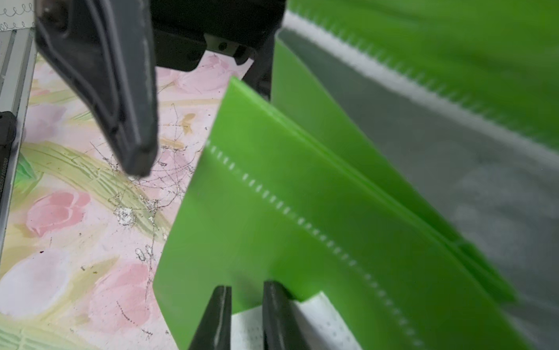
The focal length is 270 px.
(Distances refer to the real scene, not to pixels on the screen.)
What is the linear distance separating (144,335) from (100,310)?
0.164 feet

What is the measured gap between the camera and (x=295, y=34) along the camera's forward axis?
0.063 m

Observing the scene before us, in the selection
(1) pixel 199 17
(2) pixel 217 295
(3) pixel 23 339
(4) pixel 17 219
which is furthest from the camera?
(4) pixel 17 219

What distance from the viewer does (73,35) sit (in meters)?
0.080

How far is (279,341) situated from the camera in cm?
6.9

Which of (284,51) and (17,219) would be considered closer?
(284,51)

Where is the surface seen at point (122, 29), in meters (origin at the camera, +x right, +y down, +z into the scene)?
(-0.037, -0.032, 0.056)

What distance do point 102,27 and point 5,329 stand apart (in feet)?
1.045

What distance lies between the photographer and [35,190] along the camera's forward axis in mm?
288

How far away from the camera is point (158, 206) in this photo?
305 mm

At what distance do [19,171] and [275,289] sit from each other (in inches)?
15.19

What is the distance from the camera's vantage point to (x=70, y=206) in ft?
0.941

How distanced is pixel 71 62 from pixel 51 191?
303 millimetres

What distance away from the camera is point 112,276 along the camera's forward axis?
264 millimetres

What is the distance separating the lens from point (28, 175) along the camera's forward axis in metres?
0.294

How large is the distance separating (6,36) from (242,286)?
62.1 cm

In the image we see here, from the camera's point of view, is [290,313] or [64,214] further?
[64,214]

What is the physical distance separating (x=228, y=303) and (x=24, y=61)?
0.547 metres

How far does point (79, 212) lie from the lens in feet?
0.938

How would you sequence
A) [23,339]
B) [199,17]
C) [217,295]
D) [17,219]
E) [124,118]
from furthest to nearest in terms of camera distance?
[17,219] > [23,339] > [199,17] > [217,295] > [124,118]

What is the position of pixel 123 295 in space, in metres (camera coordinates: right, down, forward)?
(-0.157, 0.112, 0.258)

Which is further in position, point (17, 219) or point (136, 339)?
point (17, 219)

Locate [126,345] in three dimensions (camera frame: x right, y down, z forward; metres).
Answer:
(-0.142, 0.145, 0.242)
